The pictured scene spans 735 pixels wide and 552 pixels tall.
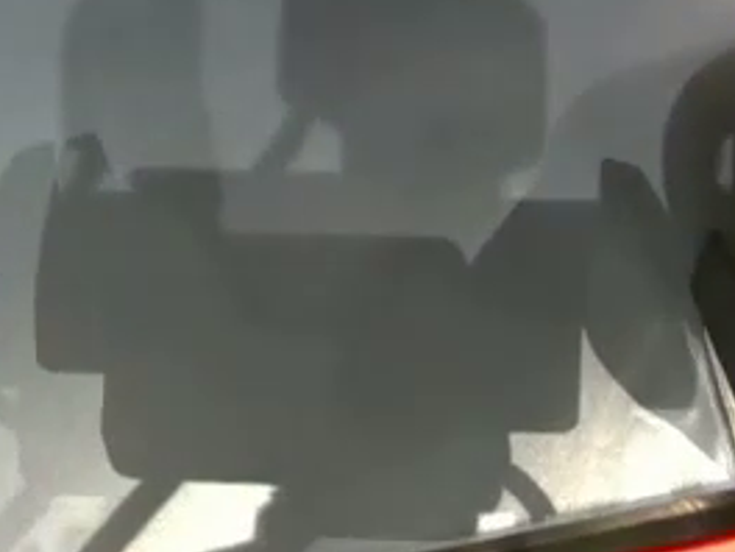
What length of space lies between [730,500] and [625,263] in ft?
0.17

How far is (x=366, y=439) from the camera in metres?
0.17

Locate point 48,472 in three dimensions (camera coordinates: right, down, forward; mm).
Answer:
(-61, 38, 172)

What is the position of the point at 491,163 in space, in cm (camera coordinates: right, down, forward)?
(2.2, -2.0, 16.9)

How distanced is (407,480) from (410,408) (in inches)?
0.55

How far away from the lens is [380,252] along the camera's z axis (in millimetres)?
171

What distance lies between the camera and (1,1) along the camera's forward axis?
16.6 centimetres

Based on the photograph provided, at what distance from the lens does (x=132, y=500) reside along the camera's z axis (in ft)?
0.57

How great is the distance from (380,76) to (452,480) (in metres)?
0.08

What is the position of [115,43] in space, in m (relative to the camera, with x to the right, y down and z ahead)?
(-0.046, -0.043, 0.167)

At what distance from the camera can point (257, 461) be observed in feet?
0.57

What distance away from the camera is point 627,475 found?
177mm

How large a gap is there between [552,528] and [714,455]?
3.3 centimetres

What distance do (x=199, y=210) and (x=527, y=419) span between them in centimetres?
7.3

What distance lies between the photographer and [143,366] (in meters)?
0.17

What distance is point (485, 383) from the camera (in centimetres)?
17.4

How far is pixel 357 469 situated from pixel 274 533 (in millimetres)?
20

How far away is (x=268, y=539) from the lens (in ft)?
0.57
